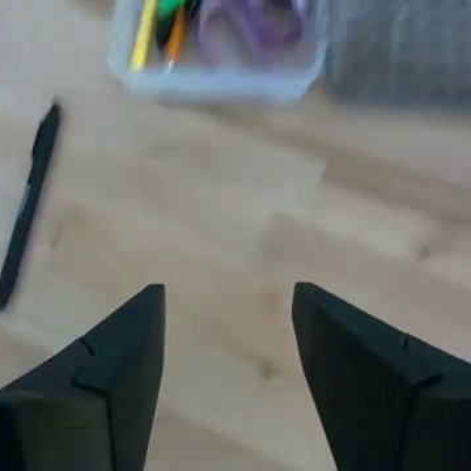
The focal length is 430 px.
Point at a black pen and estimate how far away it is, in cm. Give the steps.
Location: (28, 207)
Edge pixels: (2, 310), (56, 100)
Span in pixels = √((56 - 2)² + (310 - 100)²) = 217 px
True span ≈ 14.9 cm
Depth = focal length · true span / span in pixels = 430 · 14.9 / 217 = 29.5 cm
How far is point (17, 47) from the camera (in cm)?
31.6
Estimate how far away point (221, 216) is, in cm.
27.6
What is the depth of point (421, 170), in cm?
27.2
